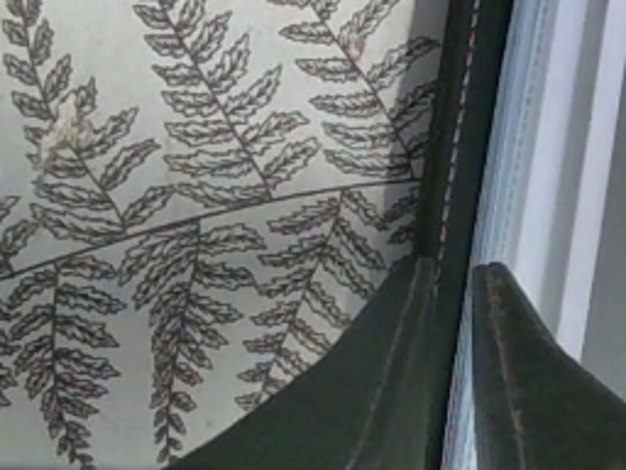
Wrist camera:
Is the camera more than 0.3m away from the surface at (233, 55)? (Y/N)
N

Distance of the surface at (189, 11) from the lens?
0.142m

What's the depth to the surface at (375, 135)?
0.158m

depth of the surface at (348, 86)
0.155m

